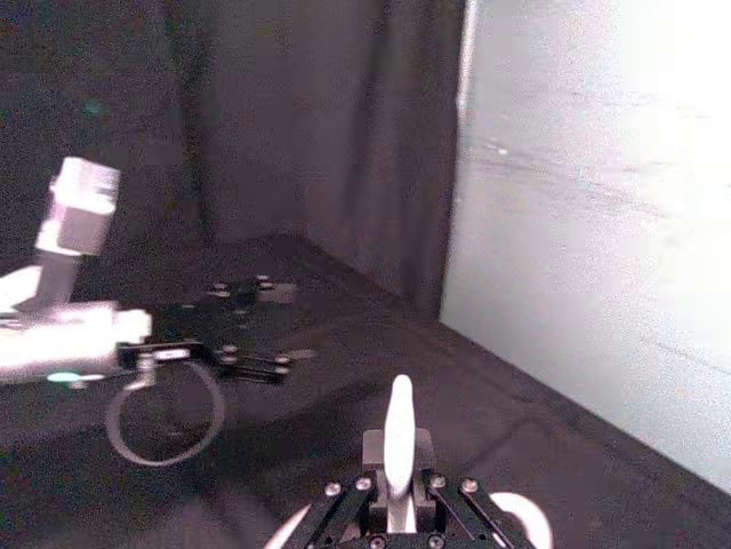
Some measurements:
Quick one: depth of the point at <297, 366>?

52.9 cm

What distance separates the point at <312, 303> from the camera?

65.9 cm

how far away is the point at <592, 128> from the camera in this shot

69.0 cm

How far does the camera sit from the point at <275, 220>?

88.8 cm

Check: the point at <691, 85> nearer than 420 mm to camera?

no

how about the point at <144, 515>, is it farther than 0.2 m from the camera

yes

